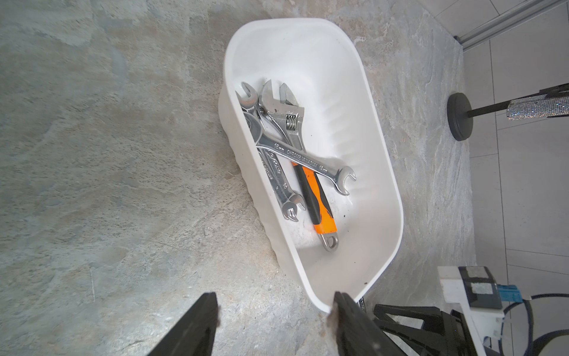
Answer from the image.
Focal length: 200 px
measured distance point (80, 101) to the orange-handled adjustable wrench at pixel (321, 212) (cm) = 23.2
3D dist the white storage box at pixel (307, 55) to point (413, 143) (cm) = 28.7
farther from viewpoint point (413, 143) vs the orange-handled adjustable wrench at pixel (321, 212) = point (413, 143)
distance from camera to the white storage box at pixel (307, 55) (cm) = 21.3
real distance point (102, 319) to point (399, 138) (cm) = 43.8
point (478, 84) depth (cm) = 54.2
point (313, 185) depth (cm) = 23.1
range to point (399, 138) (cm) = 35.6
